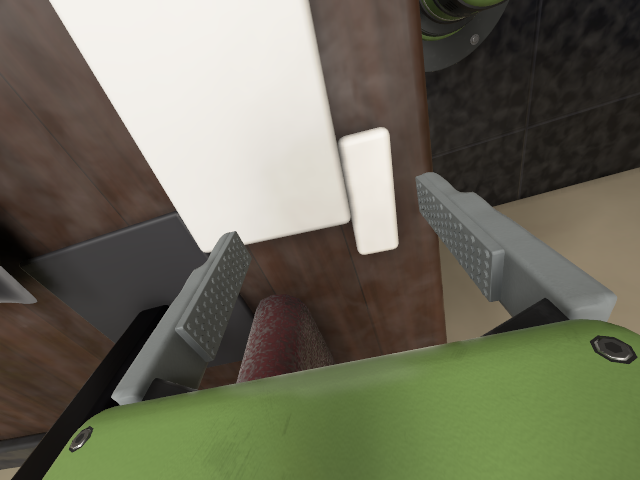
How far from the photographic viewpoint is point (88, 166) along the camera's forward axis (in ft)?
0.853

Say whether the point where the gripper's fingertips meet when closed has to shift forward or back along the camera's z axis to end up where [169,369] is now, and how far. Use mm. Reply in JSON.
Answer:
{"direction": "back", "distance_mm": 61}

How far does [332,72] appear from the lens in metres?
0.217

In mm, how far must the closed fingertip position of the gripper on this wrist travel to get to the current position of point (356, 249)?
180

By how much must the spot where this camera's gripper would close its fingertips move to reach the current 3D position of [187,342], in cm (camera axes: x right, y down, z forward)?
(-5.4, 5.0, -5.1)

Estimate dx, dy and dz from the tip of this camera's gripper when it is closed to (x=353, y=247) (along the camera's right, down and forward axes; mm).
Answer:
(39, 20, 171)

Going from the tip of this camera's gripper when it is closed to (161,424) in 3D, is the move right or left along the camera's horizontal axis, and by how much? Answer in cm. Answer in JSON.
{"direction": "left", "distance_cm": 3.4}

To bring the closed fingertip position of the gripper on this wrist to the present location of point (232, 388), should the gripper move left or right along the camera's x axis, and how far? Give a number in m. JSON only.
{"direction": "left", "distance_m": 0.021}

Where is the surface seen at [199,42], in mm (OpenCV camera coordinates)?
(-90, -148, 187)

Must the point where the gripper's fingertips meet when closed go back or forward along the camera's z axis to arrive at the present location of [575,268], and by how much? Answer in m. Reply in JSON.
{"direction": "back", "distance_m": 0.085}

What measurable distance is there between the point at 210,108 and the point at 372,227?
193 mm

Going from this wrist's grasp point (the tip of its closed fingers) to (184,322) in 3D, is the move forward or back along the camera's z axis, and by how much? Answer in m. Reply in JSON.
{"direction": "back", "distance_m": 0.053}

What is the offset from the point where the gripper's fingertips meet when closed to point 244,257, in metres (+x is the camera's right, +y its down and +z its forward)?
(-0.048, 0.021, 0.003)

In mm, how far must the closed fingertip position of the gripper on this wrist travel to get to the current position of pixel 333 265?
193

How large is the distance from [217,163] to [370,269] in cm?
22.3

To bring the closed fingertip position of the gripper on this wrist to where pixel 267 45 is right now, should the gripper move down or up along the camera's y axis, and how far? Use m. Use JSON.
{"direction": "up", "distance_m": 0.135}

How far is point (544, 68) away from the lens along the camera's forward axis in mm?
838

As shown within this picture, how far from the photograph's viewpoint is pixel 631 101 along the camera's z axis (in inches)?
35.13

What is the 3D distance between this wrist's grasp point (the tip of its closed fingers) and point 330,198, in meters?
0.114

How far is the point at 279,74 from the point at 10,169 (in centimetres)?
30.4
